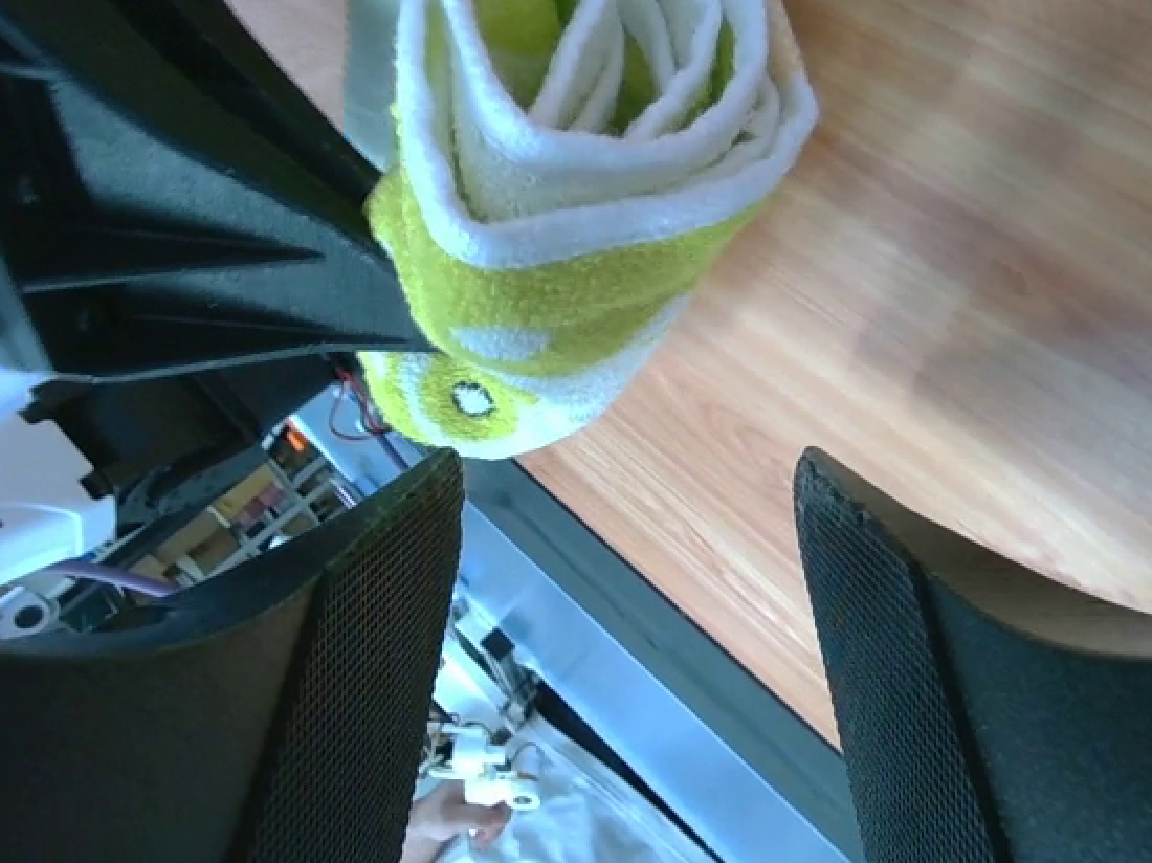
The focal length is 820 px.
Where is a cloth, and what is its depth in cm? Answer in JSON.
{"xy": [591, 820], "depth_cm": 95.1}
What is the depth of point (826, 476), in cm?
12.9
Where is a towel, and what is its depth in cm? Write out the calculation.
Position in the image: (606, 103)
Opposite edges: (397, 150), (790, 166)
Size in pixels = sqrt((790 - 397)^2 + (166 - 150)^2) = 393 px
Physical size: about 5.0 cm
Depth = focal length * physical size / size in pixels = 820 * 5.0 / 393 = 10.4 cm
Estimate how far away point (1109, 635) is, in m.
0.067
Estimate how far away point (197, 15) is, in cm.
14.0
